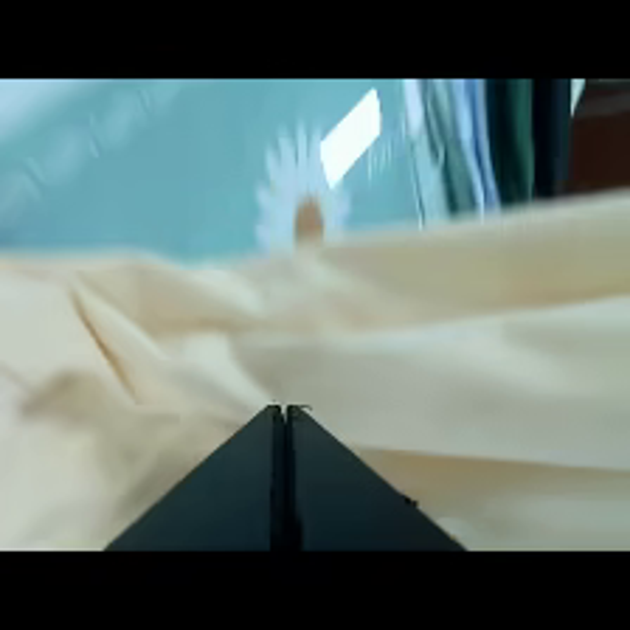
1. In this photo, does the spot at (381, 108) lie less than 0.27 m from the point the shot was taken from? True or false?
False
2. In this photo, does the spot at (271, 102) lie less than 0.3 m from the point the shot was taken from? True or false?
False
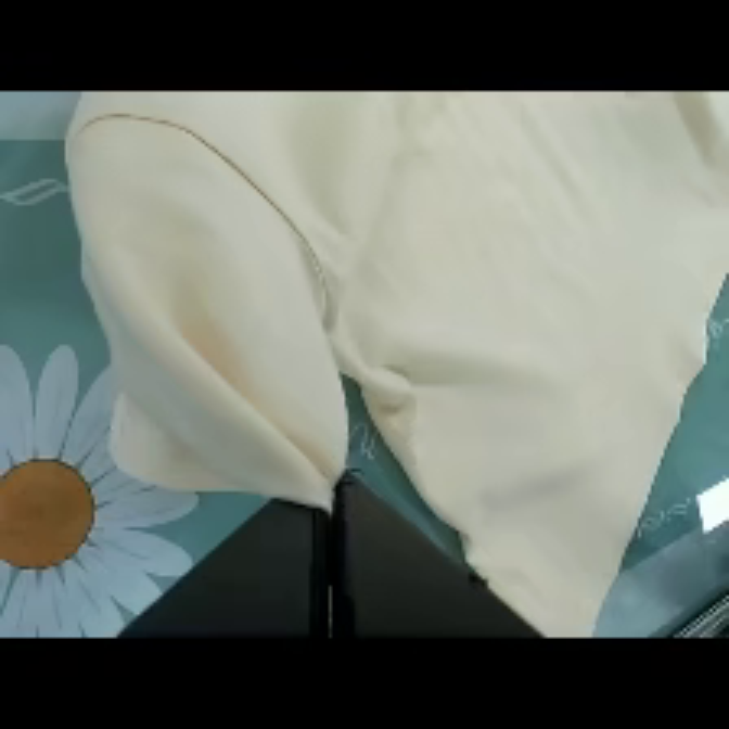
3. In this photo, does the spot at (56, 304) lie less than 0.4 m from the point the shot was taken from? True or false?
True
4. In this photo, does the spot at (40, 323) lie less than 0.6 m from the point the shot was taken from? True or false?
True
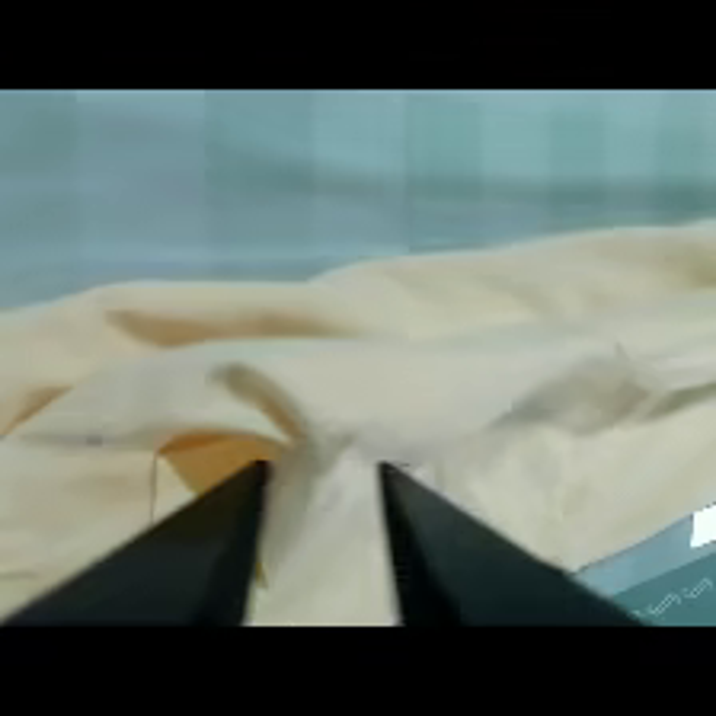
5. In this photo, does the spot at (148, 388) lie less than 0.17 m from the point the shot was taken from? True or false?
False
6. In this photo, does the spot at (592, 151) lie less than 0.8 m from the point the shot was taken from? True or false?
True
